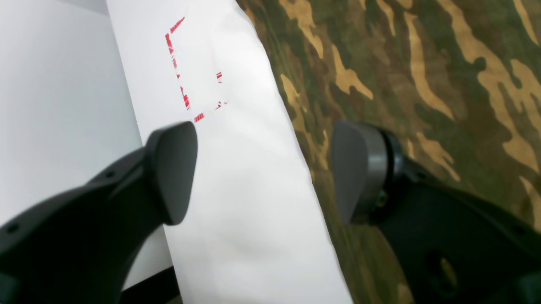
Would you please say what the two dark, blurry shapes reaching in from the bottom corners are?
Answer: The gripper's fingers
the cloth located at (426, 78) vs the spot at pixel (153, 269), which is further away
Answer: spot at pixel (153, 269)
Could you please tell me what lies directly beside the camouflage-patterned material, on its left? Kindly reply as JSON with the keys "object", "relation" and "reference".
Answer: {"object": "white sheet with red marks", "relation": "next to", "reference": "camouflage-patterned material"}
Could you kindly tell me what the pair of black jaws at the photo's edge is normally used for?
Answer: Gripping and picking up objects
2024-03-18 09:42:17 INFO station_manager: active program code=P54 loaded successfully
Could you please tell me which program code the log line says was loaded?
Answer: P54
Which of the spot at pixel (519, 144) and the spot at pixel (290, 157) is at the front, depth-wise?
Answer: spot at pixel (519, 144)
